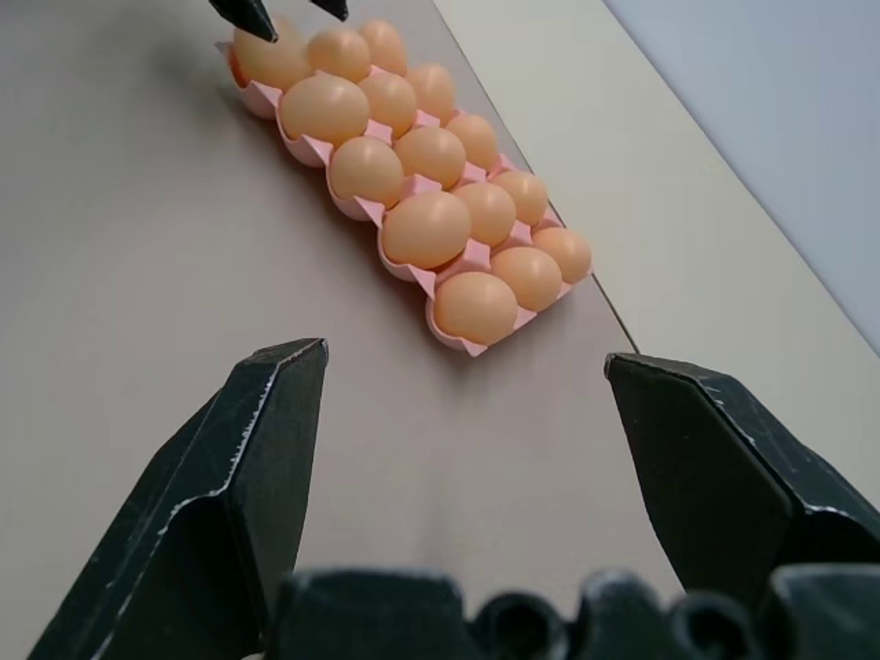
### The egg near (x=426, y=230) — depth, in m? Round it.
0.27 meters.

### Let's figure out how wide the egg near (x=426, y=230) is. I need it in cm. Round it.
It's about 4 centimeters across.

